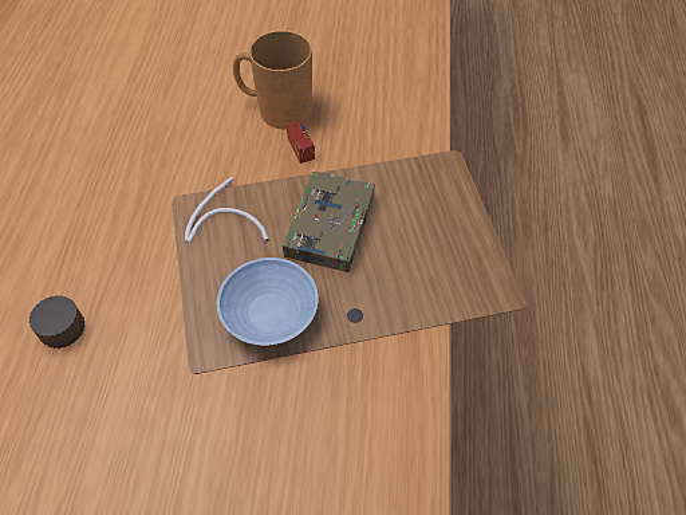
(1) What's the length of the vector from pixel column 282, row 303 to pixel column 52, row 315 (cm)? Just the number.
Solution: 26.6
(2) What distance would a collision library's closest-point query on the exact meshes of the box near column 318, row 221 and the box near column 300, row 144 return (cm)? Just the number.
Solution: 4.2
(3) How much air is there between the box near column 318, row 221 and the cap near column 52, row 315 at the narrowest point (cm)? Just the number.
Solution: 25.4
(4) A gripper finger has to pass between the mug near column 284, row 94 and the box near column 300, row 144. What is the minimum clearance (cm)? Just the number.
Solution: 1.5
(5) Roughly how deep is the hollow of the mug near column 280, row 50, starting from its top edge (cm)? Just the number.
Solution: 10.4
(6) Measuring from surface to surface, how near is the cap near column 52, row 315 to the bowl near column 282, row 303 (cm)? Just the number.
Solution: 16.3
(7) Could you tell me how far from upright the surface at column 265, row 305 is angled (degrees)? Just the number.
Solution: 90
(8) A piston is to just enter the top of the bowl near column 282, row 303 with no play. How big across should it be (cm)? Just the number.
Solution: 11.3
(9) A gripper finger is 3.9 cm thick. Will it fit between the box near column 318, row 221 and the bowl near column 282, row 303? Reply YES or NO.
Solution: NO.
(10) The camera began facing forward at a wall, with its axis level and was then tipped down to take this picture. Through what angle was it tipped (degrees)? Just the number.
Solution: 56
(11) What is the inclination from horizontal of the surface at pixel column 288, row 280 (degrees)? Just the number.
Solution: 39
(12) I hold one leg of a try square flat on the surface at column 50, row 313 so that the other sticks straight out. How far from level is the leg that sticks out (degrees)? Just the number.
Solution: 90
